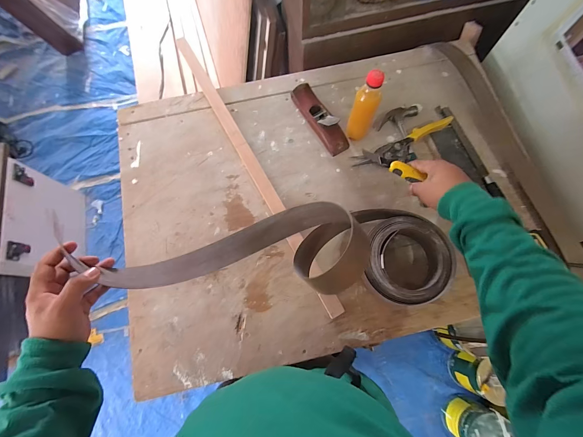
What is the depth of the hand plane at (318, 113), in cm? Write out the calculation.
Edges: (297, 85), (344, 151)
Actual size ≈ 19.0 cm
Size in pixels = √((344 - 297)² + (151 - 85)²) = 81 px
Focal length ≈ 280 px
Distance from the camera = focal length · actual size / size in pixels = 280 · 19.0 / 81 = 65.7 cm
